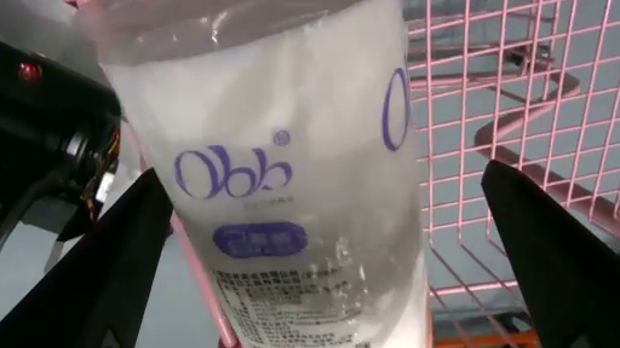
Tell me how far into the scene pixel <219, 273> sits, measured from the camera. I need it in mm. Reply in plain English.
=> 121 millimetres or so.
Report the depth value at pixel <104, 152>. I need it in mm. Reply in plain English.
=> Its depth is about 671 millimetres.
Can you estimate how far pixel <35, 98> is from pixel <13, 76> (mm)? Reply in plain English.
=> Just about 37 millimetres.
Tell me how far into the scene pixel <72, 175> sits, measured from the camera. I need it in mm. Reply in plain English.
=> 716 millimetres, roughly.
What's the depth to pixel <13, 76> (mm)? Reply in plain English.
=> Depth: 542 millimetres.
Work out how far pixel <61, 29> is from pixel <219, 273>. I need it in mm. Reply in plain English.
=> Roughly 543 millimetres in a straight line.
